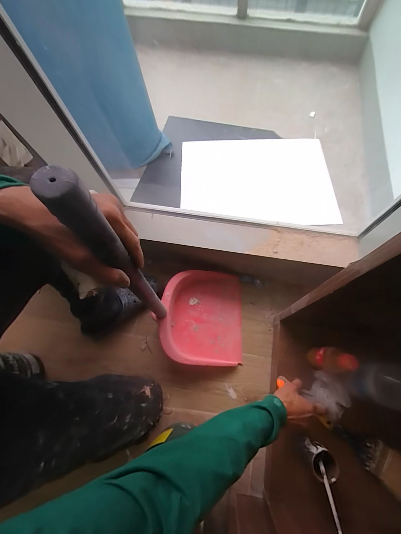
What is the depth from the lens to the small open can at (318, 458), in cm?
47.7
